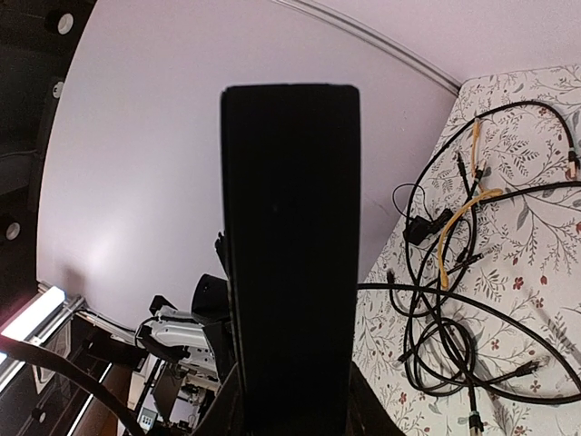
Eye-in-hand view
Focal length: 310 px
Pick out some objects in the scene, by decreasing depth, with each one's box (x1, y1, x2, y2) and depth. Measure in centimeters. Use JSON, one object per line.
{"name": "black power adapter", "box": [403, 208, 453, 246], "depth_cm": 54.5}
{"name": "yellow cable", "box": [470, 118, 480, 177], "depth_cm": 48.8}
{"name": "yellow cable", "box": [438, 189, 503, 290], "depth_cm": 39.2}
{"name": "black cable", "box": [359, 101, 581, 421], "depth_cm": 35.6}

